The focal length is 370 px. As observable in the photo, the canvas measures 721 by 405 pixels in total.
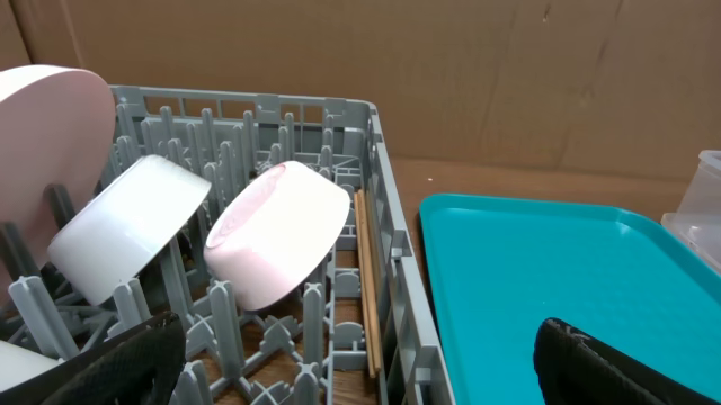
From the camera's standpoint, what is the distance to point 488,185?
0.547m

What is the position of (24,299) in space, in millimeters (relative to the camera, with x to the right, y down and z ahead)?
(-177, 51, 191)

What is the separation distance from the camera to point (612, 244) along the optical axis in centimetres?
42.8

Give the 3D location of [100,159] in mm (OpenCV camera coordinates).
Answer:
(-217, -37, 302)

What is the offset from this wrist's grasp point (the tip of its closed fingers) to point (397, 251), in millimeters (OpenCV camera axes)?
(24, -2, 142)

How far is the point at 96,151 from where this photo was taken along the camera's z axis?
0.947 feet

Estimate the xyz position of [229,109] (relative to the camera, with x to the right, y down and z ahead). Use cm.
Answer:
(-18.7, -13.3, 51.8)

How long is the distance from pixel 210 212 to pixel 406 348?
0.266 metres

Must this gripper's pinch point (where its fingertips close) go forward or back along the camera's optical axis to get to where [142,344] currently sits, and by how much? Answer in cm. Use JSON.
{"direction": "back", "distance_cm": 1.8}

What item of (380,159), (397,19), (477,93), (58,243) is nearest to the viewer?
(58,243)

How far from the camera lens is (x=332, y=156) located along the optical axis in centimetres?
54.3

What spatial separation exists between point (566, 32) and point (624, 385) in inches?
22.65

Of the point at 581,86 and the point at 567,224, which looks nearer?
the point at 567,224

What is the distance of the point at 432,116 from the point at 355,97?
0.125m

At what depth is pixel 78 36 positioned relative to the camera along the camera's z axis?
21.53 inches

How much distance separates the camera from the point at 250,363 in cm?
24.5

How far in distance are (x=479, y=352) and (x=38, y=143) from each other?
33.1cm

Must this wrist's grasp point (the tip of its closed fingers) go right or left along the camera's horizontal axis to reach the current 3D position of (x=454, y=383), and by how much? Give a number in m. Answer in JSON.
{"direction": "right", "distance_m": 0.067}

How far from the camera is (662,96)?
1.799ft

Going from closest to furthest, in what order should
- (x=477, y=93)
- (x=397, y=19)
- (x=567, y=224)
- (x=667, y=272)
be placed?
(x=667, y=272), (x=567, y=224), (x=397, y=19), (x=477, y=93)

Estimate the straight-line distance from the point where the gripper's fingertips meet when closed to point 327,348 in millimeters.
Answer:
185

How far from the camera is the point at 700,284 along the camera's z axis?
37.6 centimetres

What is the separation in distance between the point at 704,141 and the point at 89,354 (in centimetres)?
80.1

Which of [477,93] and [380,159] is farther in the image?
[477,93]

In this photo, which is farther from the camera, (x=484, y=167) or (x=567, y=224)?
(x=484, y=167)

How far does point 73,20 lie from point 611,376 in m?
0.731

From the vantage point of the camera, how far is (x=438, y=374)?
0.526 ft
